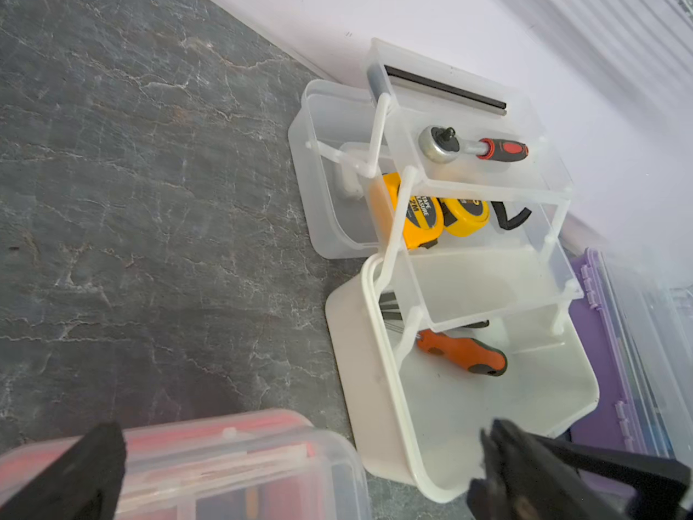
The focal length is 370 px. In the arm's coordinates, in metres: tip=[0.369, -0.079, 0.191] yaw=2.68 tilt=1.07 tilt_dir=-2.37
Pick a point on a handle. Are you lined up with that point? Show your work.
Handle: pixel (468, 352)
Spot straight below the gripper: (150, 448)
Gap right in the picture ≈ 0.282 m
Gap up in the picture ≈ 0.078 m
Picture right, in the arm's axes = (cos(yaw), sin(yaw)) = (cos(2.68), sin(2.68)) = (-0.895, 0.445)
Picture up, in the arm's axes = (-sin(yaw), cos(yaw)) = (-0.445, -0.895)
Move = gap right × picture right + gap up × picture up = 0.282 × (-0.895, 0.445) + 0.078 × (-0.445, -0.895) = (-0.287, 0.056) m
Target = tip + move = (0.369, -0.079) + (-0.287, 0.056) = (0.082, -0.023) m
Length of the move = √((-0.287)² + 0.056²) = 0.292 m
Lined up (within 0.02 m)? 0.292 ≥ 0.02, so no
